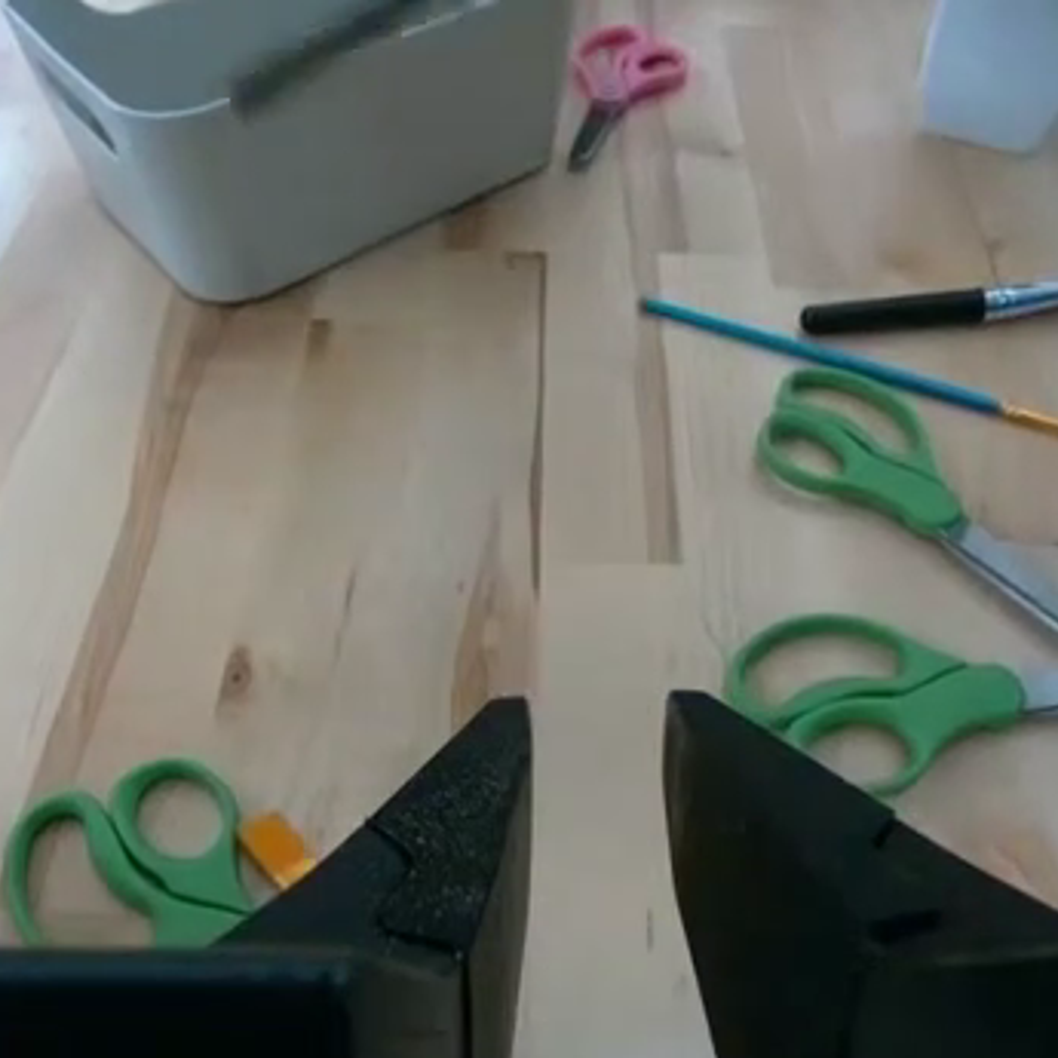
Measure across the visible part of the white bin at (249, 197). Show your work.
Real size: about 18.7 cm
Edges: (75, 151), (550, 151)
Size in pixels = 550 - 75 = 475 px
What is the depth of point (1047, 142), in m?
0.44
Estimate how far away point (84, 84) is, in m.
0.32
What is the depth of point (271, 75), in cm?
31.9
